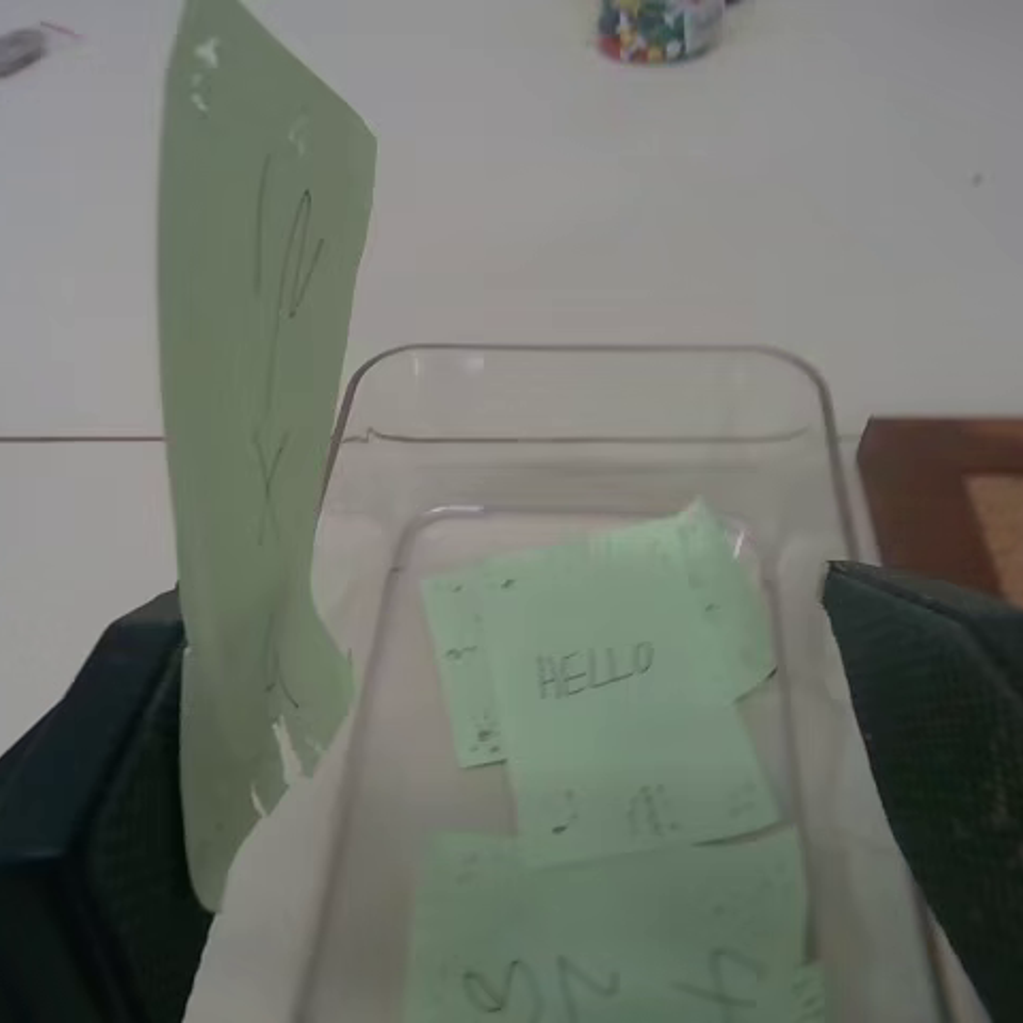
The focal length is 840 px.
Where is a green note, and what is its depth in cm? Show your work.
Pixel: (634, 757)
Opposite edges: (500, 717), (704, 681)
Size in the image = √((704 − 500)² + (717 − 681)²) = 207 px
Actual size ≈ 4.6 cm
Distance from the camera = focal length × actual size ÷ size in the image = 840 × 4.6 ÷ 207 = 18.7 cm
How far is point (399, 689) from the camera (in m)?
0.20
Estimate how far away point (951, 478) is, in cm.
21.1
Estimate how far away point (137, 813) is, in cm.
6.3
